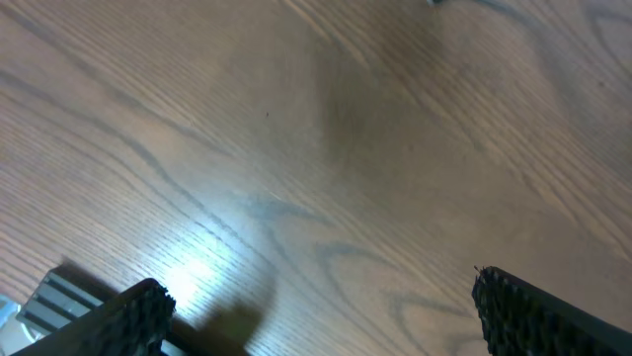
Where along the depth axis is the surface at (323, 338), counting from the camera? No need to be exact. 386 millimeters
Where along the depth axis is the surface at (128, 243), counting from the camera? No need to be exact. 362 millimeters
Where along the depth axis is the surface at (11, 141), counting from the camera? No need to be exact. 349 millimeters
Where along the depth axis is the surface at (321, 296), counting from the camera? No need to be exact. 386 millimeters
